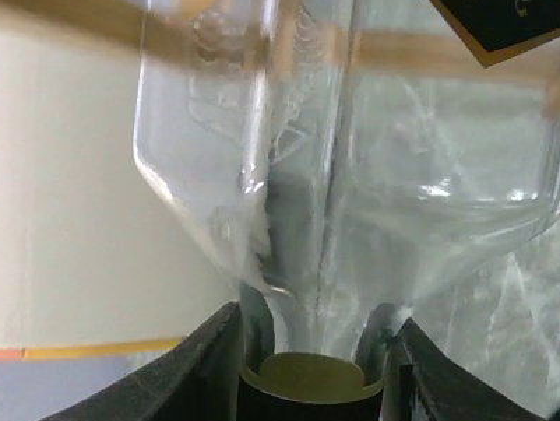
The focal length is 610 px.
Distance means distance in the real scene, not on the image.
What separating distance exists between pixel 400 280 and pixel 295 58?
0.174 feet

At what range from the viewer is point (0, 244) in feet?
0.999

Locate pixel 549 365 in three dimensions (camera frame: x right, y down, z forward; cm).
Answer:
(11.5, 6.6, 24.5)

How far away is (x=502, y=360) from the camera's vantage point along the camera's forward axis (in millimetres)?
266

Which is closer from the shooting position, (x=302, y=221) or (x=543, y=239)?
(x=302, y=221)

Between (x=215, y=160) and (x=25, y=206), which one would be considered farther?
(x=25, y=206)

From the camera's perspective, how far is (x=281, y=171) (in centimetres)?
12.9

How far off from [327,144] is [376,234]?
23 millimetres

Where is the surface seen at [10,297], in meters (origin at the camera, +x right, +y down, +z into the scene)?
(-0.129, 0.042, 0.303)

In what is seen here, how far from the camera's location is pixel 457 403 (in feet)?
0.268

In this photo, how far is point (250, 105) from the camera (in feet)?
0.415

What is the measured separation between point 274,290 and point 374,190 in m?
0.031

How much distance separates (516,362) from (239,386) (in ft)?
0.597

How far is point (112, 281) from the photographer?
1.054 ft

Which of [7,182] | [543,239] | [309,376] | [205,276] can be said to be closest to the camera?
[309,376]

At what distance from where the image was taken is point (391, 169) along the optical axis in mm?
130

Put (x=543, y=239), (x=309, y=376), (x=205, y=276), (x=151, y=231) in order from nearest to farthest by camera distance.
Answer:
1. (x=309, y=376)
2. (x=543, y=239)
3. (x=151, y=231)
4. (x=205, y=276)

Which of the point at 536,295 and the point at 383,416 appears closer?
the point at 383,416

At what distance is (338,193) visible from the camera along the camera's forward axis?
0.131 metres

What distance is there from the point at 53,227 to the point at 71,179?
25mm

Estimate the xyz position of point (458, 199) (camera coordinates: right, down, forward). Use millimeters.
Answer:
(41, -2, 135)

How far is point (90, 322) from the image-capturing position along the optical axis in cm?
31.4

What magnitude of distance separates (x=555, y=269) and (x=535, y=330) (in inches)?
1.13
